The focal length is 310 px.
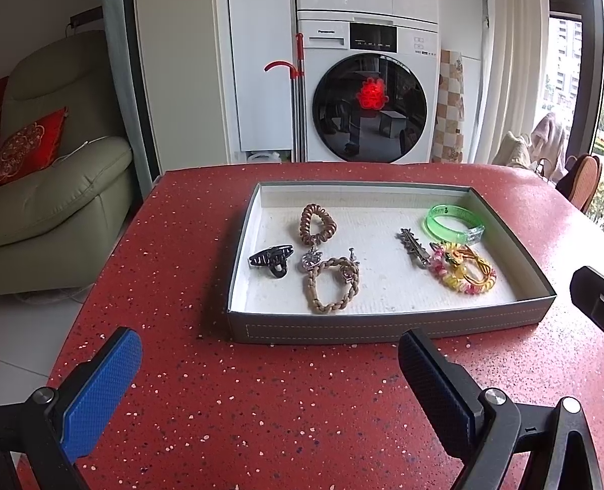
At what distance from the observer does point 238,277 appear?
0.25 metres

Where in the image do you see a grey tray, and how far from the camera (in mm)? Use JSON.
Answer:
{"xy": [317, 330], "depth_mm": 215}

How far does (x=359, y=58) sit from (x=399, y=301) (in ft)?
3.67

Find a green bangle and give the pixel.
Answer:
[453,224]

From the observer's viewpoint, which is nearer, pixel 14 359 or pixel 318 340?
pixel 318 340

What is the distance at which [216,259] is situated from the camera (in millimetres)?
315

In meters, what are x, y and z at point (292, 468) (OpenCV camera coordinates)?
(-0.002, 0.135, 0.152)

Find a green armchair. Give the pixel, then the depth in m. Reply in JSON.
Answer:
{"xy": [35, 199], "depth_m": 0.650}

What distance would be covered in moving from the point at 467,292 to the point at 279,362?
0.18 metres

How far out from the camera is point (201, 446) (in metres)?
0.16

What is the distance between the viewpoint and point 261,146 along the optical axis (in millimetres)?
1299

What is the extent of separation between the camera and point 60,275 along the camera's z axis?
0.80 metres

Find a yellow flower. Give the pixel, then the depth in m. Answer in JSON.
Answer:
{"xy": [466, 269], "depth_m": 0.268}

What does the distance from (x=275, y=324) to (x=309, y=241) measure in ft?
0.41

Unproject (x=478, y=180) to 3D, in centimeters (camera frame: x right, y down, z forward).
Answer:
(31.7, -11.3, 48.3)

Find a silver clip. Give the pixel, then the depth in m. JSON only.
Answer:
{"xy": [414, 247], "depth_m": 0.311}

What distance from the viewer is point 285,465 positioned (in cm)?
15.5

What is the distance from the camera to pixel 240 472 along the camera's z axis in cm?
14.9

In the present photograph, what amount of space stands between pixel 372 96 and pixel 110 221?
108.3 centimetres

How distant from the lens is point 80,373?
0.217ft

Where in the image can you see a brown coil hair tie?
(317, 224)

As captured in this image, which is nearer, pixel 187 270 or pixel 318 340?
pixel 318 340

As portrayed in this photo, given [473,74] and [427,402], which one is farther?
[473,74]
